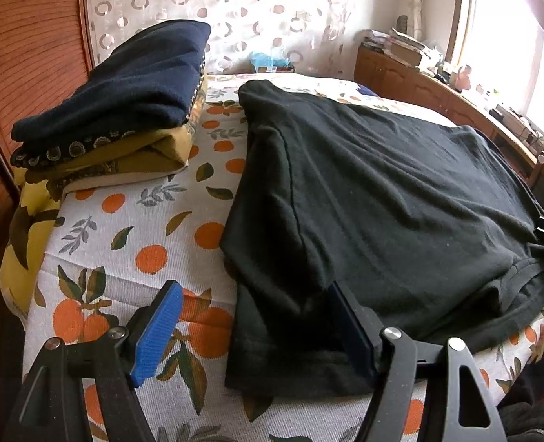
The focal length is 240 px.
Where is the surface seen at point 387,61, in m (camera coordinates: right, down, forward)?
(0.956, -1.278, 1.487)

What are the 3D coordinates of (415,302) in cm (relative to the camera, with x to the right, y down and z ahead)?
(8.5, 4.6, 11.8)

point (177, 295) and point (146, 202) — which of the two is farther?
point (146, 202)

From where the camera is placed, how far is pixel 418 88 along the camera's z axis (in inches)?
51.19

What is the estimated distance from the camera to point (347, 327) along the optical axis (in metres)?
0.087

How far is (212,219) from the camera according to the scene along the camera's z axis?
0.152m

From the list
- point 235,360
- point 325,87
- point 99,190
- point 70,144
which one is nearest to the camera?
point 235,360

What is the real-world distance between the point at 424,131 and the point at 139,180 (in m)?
0.379

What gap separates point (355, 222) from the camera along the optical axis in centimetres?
15.0

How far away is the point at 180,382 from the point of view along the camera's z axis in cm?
8.8

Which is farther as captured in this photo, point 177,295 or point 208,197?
point 208,197

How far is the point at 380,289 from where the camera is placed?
122mm

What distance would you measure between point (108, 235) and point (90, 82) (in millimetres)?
195

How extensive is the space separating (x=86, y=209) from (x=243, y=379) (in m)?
0.160

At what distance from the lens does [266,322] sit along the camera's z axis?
0.108 metres

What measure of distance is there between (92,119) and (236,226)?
4.98 inches

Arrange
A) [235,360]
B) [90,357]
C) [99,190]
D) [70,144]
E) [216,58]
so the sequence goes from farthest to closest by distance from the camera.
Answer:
[216,58] > [99,190] > [70,144] > [235,360] > [90,357]

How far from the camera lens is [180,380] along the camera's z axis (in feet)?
0.291

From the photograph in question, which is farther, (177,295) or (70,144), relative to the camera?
(70,144)

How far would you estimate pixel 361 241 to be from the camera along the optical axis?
0.142 metres

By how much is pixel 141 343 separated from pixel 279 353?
6.2 centimetres

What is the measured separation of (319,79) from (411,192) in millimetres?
1321

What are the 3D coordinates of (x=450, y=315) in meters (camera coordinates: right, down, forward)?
(0.114, 0.058, 0.114)
